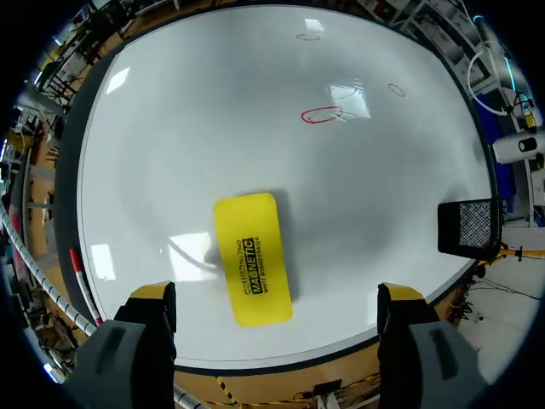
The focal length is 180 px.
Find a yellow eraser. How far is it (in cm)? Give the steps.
Position in the image: (247, 219)
Edge pixels: (223, 265), (282, 256)
Span in pixels = √((282 − 223)² + (265 − 256)²) = 60 px
True span ≈ 4.6 cm
Distance from the camera = focal length × true span ÷ span in pixels = 180 × 4.6 ÷ 60 = 13.8 cm
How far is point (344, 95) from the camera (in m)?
0.174
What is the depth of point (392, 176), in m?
0.174
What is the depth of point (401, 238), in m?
0.172
